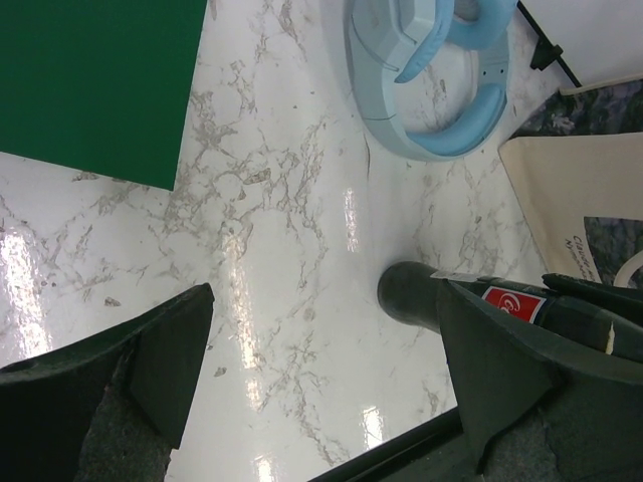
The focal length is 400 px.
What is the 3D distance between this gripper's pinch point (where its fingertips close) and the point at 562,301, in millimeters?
199

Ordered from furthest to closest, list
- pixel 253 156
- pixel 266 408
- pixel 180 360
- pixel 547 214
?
pixel 547 214 → pixel 266 408 → pixel 253 156 → pixel 180 360

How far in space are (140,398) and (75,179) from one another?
9.05 inches

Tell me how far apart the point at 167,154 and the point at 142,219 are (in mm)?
52

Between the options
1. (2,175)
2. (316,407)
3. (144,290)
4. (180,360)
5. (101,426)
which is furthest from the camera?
(316,407)

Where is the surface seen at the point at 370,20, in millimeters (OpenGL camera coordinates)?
(35, 180, -316)

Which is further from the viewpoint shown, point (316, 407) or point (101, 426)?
point (316, 407)

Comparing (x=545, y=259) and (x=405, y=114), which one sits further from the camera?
(x=545, y=259)

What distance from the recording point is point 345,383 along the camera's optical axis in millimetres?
397

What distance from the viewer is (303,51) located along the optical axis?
34.5 centimetres

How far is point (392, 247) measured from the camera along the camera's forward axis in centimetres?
41.3

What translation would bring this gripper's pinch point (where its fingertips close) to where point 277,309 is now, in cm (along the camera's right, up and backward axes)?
(-4.2, -4.2, -20.4)

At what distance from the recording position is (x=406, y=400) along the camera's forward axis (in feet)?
1.45

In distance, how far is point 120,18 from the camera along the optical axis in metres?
0.26

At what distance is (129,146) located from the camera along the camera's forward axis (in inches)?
10.73

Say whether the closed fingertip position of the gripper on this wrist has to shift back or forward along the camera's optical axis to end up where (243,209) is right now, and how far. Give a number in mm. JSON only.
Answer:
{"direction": "forward", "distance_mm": 180}

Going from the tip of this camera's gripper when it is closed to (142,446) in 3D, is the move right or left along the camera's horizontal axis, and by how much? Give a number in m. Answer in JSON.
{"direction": "left", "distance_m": 0.043}

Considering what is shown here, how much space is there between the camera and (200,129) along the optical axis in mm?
307

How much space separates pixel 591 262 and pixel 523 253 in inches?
3.05

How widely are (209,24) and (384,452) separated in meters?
0.45

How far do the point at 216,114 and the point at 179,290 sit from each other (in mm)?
142

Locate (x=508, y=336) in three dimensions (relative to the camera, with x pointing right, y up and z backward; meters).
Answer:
(0.042, -0.022, -0.089)

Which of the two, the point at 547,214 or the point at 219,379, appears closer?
the point at 219,379

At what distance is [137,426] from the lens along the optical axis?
0.305ft

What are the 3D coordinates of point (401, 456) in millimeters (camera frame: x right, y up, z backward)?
(86, -247, -450)

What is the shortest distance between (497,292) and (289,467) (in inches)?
10.04

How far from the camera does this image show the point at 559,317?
0.26m
